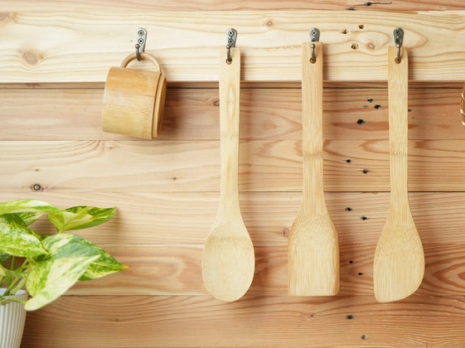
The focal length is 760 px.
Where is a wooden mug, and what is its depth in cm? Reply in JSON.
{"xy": [134, 99], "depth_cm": 87.8}
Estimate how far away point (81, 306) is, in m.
0.937
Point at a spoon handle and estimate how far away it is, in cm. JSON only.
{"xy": [230, 135], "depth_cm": 89.7}
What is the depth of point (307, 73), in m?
0.897
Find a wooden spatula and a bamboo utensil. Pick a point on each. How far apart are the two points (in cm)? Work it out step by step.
Wooden spatula: pixel (312, 210), depth ≈ 89.8 cm
Bamboo utensil: pixel (400, 219), depth ≈ 89.7 cm
Offset in the image plane ≈ 10.4 cm
Depth offset = 89.8 − 89.7 = 0.1 cm
Straight-line distance = √(offset in the image plane² + depth offset²) = √(10.4² + 0.1²) = 10.4 cm
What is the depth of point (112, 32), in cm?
91.5
